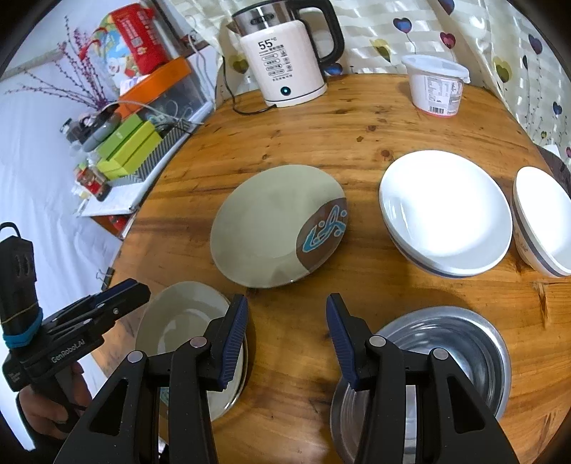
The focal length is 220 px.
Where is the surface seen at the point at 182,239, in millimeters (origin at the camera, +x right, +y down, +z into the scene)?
(-143, -3, 282)

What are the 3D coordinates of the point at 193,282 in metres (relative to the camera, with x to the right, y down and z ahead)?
(-0.094, 0.041, 0.210)

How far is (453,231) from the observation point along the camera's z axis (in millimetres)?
139

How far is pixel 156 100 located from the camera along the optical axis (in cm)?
46.9

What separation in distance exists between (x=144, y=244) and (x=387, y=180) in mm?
357

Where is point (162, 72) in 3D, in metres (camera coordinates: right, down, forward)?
(-0.355, -0.492, 0.416)

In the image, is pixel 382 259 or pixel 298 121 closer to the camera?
pixel 382 259

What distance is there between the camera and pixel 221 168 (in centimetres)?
33.6

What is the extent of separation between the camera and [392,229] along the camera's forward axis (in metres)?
0.130

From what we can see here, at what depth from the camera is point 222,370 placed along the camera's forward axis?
0.208ft

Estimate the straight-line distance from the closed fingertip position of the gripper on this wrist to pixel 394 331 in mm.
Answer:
70

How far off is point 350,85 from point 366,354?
1.647 feet

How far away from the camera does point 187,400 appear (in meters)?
0.046

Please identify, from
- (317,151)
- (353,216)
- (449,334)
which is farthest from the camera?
(317,151)

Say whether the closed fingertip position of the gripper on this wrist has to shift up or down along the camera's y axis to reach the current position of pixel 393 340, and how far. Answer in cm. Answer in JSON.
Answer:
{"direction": "down", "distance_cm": 2.5}

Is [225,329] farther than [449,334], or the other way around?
[449,334]

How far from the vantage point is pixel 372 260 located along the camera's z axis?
7.20 inches

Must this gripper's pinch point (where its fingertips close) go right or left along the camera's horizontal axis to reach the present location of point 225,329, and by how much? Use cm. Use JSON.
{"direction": "left", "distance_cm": 2.6}

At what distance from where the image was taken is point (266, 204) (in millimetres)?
245

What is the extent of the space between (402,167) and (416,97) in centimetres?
24.6

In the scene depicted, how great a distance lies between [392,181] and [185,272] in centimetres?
24.2

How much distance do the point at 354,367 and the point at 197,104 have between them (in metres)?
0.819

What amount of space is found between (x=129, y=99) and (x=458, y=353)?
83.1 cm

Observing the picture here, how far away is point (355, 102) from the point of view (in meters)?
0.326

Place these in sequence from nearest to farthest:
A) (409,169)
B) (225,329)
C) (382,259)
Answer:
(225,329), (409,169), (382,259)

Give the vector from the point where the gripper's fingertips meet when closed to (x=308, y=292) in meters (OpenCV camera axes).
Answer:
(0.020, 0.008, 0.059)

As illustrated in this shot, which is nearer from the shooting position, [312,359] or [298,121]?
[312,359]
